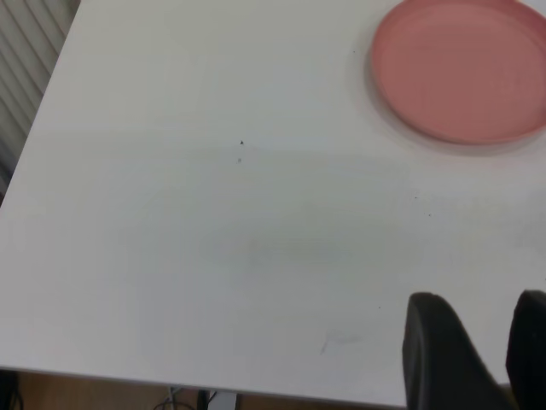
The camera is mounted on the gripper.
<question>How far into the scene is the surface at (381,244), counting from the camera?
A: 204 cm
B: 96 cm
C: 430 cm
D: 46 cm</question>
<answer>D: 46 cm</answer>
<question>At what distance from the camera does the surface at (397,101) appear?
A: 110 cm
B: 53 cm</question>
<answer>B: 53 cm</answer>
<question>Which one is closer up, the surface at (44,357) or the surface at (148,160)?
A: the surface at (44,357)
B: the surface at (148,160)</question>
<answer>A: the surface at (44,357)</answer>
